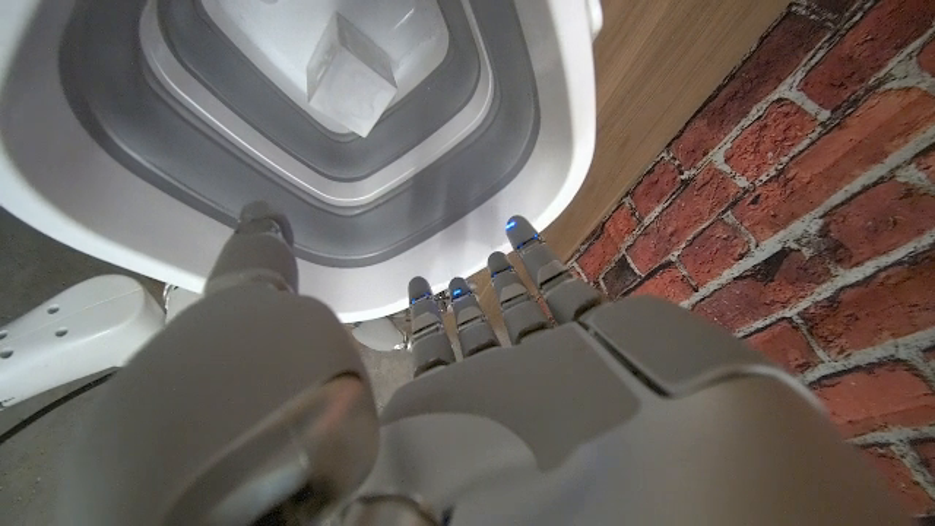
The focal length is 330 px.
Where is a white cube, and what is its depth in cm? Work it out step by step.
Pixel: (355, 66)
Edges: (321, 114), (374, 42)
Apparent size = sqrt((374 - 321)**2 + (114 - 42)**2) = 89 px
Physical size ~ 7.1 cm
Distance = focal length * physical size / apparent size = 330 * 7.1 / 89 = 26.3 cm
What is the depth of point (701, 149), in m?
0.473
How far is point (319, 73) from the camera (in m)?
0.256
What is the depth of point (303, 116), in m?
0.289
